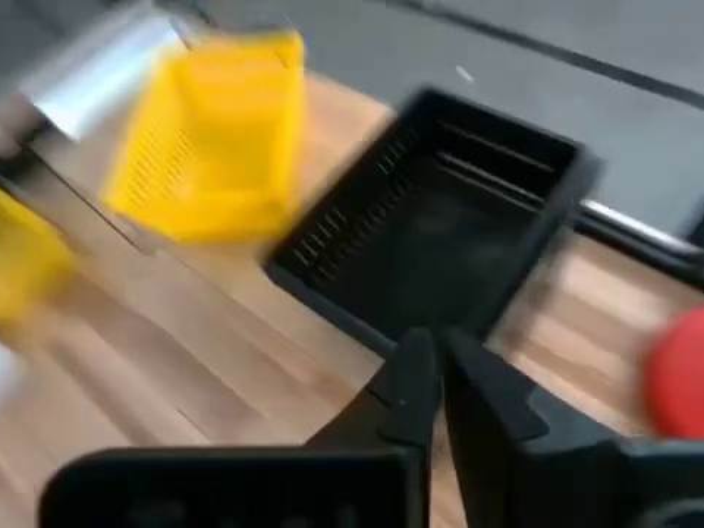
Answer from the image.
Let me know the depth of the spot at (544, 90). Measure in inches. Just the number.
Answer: 67.9
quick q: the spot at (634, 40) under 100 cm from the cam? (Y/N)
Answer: N
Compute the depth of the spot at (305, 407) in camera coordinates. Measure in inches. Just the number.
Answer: 16.9
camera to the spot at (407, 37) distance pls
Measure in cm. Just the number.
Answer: 201.4
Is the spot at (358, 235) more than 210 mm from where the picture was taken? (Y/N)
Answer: Y
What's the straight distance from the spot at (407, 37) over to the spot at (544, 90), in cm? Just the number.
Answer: 64.8
